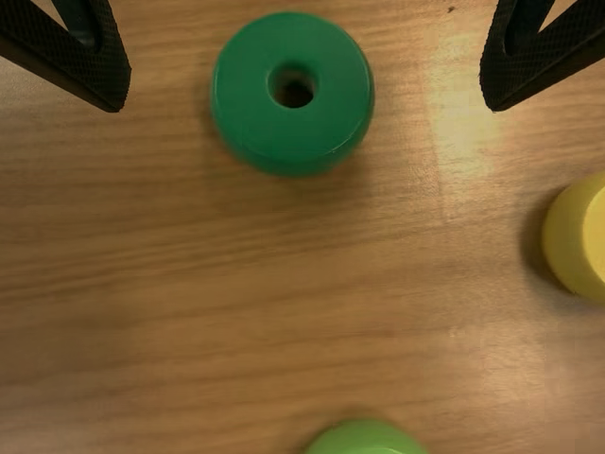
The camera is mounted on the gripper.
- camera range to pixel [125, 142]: 0.141 meters
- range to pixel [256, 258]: 0.140 meters
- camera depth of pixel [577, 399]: 0.141 meters
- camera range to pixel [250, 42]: 0.125 meters
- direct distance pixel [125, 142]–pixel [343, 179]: 0.086 meters
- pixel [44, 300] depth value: 0.135 meters
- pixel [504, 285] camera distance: 0.143 meters
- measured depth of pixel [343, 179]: 0.143 meters
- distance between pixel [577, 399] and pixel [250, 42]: 0.181 meters
